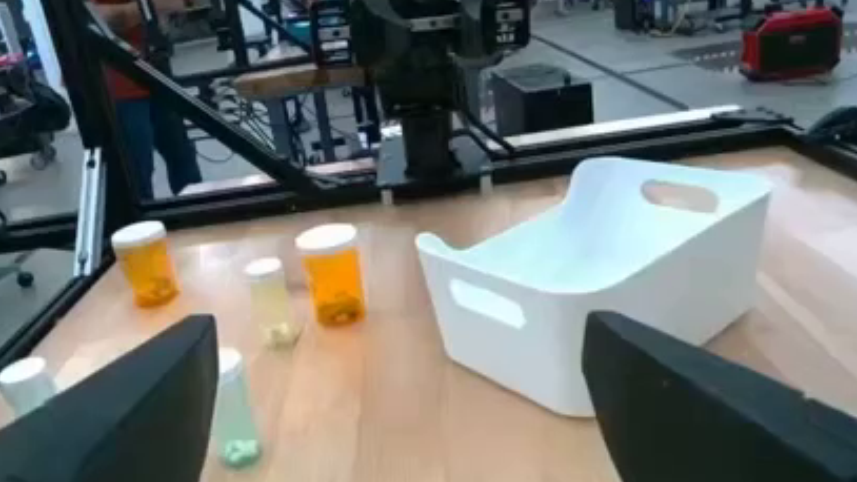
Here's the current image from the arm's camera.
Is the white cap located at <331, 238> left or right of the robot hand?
left

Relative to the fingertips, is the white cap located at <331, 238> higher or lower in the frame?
higher

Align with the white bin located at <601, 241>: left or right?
right

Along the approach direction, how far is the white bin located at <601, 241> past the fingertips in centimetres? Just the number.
37.8

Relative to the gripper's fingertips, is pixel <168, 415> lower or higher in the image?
lower

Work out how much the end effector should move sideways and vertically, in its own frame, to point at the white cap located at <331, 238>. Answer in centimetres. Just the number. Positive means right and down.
(-2.6, 12.7)

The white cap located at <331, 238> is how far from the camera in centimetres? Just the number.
50.5

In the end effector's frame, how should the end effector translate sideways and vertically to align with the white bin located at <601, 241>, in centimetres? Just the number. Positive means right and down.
(17.4, 13.0)

